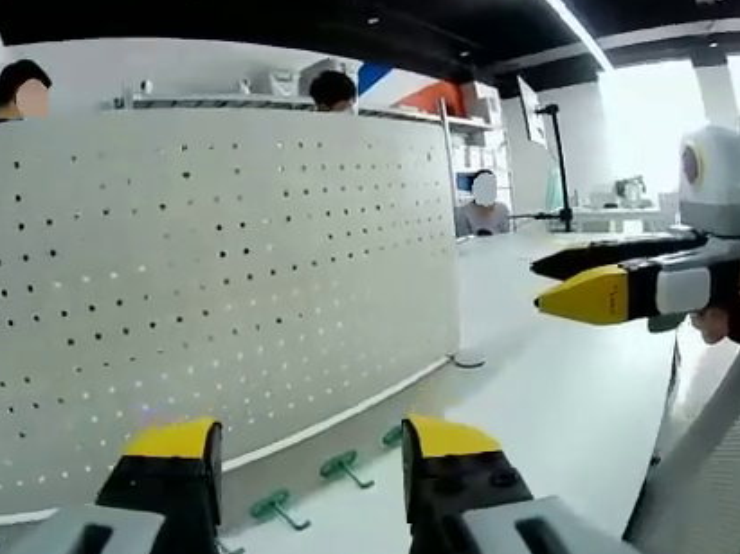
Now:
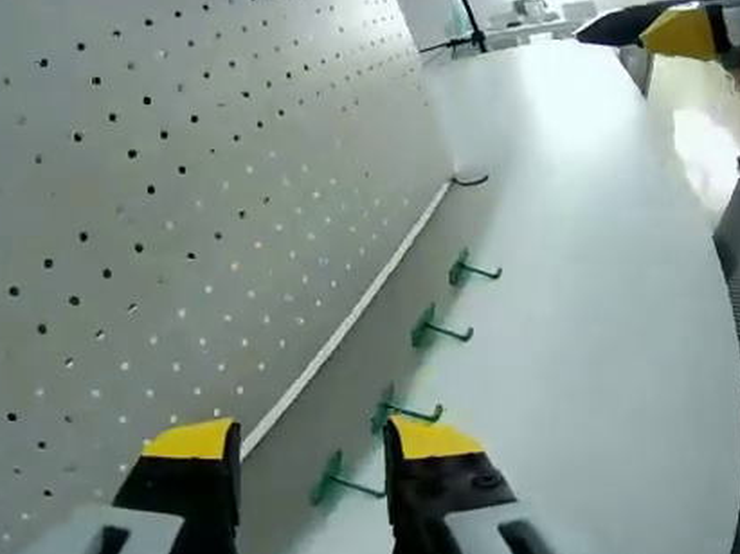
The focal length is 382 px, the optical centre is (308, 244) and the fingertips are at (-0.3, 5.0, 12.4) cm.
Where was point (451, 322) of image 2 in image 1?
[363, 471]
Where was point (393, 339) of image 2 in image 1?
[313, 464]
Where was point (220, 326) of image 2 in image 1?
[188, 397]
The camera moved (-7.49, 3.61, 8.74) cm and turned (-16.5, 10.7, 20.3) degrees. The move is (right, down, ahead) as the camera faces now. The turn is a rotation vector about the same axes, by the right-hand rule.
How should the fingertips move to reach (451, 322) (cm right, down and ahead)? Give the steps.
Match in image 1: (363, 471)
Lens distortion: too large to triangulate
Depth ≈ 30.6 cm
Right of the camera ≈ 12.2 cm
Down from the camera ≈ 6.7 cm
From the fingertips = (right, down, depth) - fingertips = (12.2, 6.7, 30.6) - (-0.3, 5.0, 12.4) = (12.5, 1.7, 18.2) cm
Between the fingers? no
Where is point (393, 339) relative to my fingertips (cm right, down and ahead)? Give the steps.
Match in image 1: (313, 464)
Lens distortion: too large to triangulate
Depth ≈ 32.0 cm
Right of the camera ≈ 7.4 cm
Down from the camera ≈ 8.3 cm
From the fingertips = (right, down, depth) - fingertips = (7.4, 8.3, 32.0) - (-0.3, 5.0, 12.4) = (7.7, 3.3, 19.6) cm
Between the fingers? no
